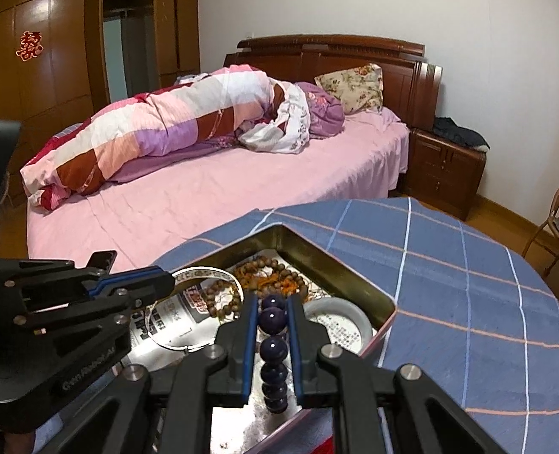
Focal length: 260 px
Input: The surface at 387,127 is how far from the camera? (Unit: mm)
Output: Roughly 1413 mm.
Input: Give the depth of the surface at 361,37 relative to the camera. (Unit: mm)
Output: Estimated at 1497 mm.
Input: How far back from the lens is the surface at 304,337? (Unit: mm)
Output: Around 81 mm.
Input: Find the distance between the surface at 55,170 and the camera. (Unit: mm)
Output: I'd say 618 mm.
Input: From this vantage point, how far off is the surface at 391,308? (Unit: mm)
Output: It's about 187 mm away.
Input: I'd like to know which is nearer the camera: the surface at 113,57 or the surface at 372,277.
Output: Looks like the surface at 372,277.
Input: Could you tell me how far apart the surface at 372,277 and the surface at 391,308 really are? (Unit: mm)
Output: My estimate is 81 mm.
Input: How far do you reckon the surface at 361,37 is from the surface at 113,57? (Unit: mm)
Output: Straight line: 3001 mm.
